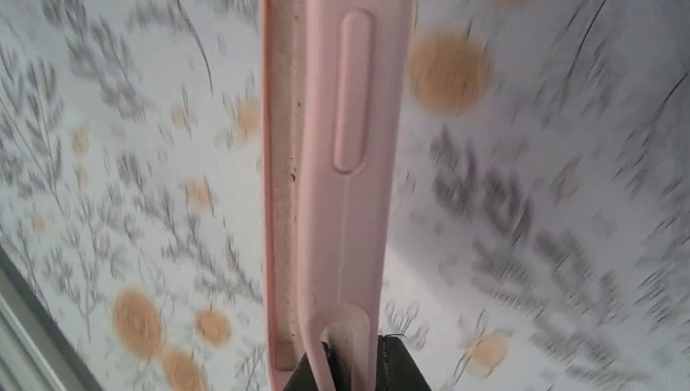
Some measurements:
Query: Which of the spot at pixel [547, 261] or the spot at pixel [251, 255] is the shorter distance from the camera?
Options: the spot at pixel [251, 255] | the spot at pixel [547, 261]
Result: the spot at pixel [547, 261]
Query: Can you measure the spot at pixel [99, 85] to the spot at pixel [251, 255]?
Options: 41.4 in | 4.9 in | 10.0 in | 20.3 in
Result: 4.9 in
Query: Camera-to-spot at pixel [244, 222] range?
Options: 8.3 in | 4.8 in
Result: 8.3 in
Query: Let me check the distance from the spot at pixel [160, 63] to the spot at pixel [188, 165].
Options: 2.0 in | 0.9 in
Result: 2.0 in
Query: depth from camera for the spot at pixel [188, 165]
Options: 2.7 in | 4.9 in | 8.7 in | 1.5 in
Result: 8.7 in
